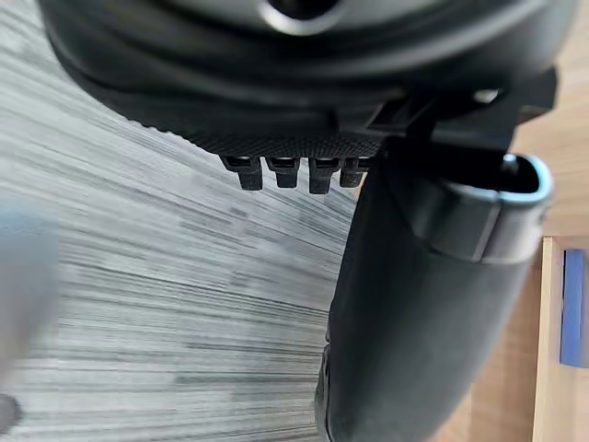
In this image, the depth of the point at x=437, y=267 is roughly 4.5 cm.
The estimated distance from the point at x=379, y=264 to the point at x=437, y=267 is 1.0 cm.
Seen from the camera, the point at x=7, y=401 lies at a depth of 41.2 cm.
